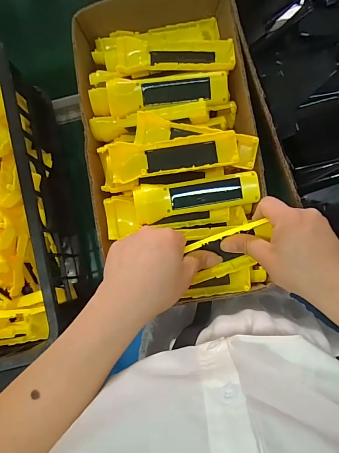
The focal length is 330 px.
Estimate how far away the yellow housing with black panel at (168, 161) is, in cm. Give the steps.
Edges: (102, 168), (257, 151)
Actual size ≈ 20.2 cm
Apparent size = sqrt((257 - 102)^2 + (168 - 151)^2) = 156 px
Depth = focal length * actual size / apparent size = 330 * 20.2 / 156 = 42.7 cm
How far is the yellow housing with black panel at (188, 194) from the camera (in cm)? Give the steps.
Edges: (134, 206), (260, 190)
Actual size ≈ 16.0 cm
Apparent size = sqrt((260 - 134)^2 + (206 - 190)^2) = 127 px
Depth = focal length * actual size / apparent size = 330 * 16.0 / 127 = 41.6 cm
